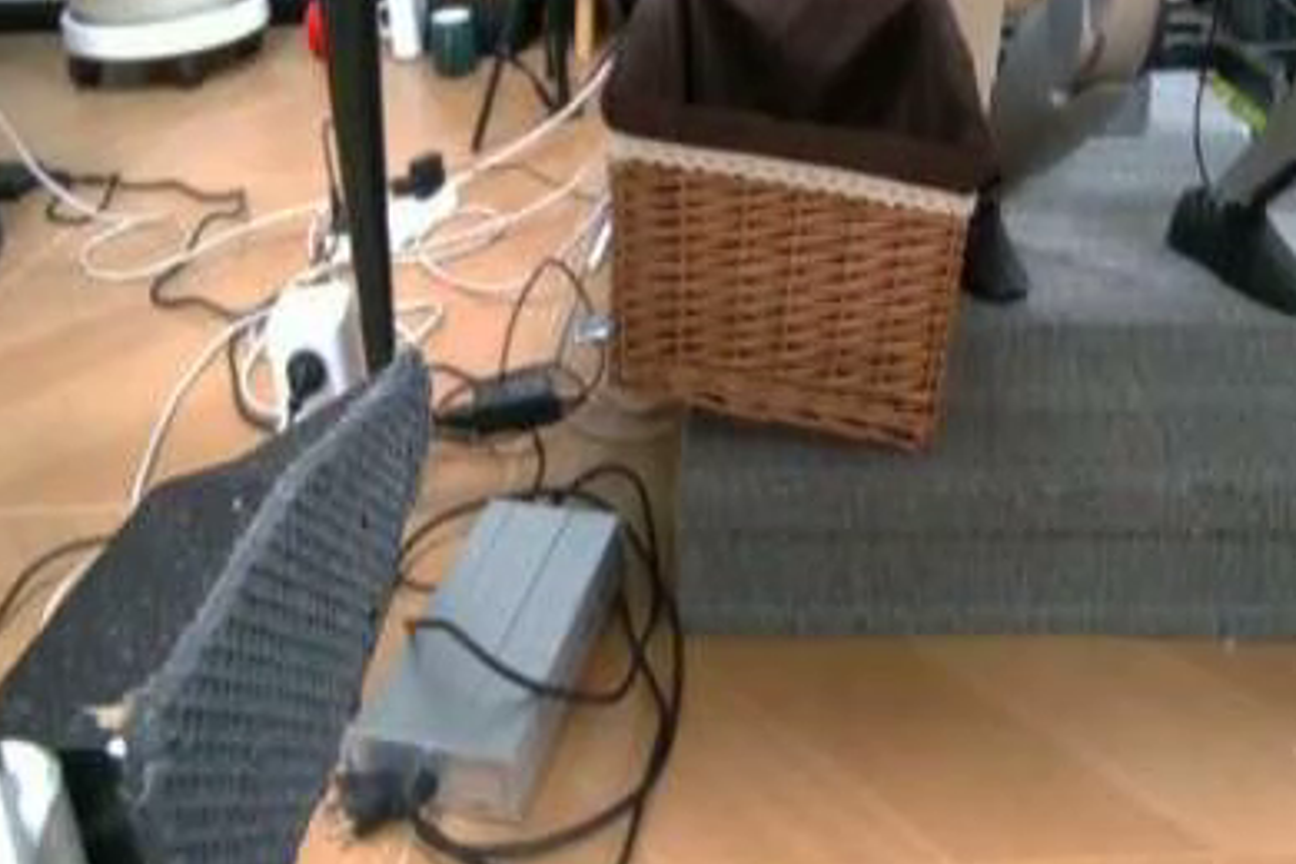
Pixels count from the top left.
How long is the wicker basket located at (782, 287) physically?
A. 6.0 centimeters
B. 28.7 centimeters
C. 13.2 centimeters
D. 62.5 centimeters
B.
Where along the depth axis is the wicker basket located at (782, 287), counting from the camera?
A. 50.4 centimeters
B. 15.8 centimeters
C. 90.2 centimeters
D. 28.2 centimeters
C.
